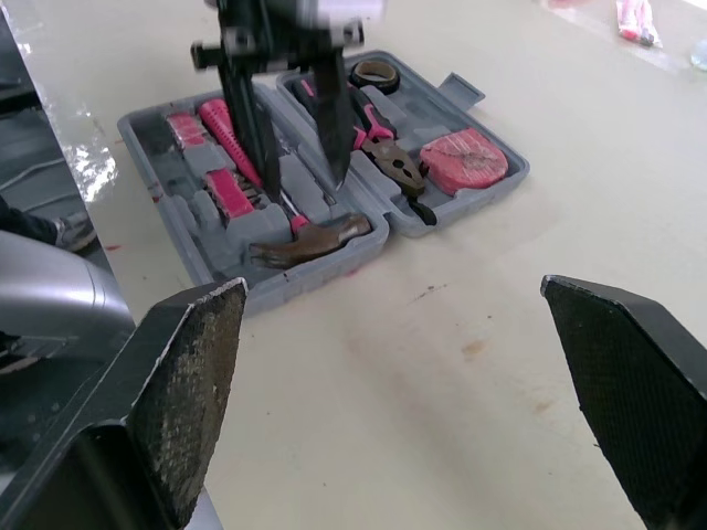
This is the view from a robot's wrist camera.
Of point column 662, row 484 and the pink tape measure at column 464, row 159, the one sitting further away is the pink tape measure at column 464, row 159.
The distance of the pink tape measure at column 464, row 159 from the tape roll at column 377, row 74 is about 13.5 centimetres.
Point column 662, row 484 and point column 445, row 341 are 17.9 centimetres apart.
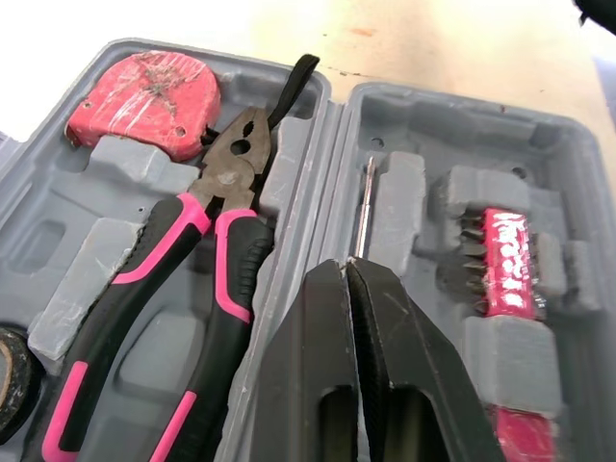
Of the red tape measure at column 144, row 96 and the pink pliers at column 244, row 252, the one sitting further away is the red tape measure.
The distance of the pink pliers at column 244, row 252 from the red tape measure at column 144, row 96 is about 8.8 centimetres.
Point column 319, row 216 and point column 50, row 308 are 9.1 centimetres apart.
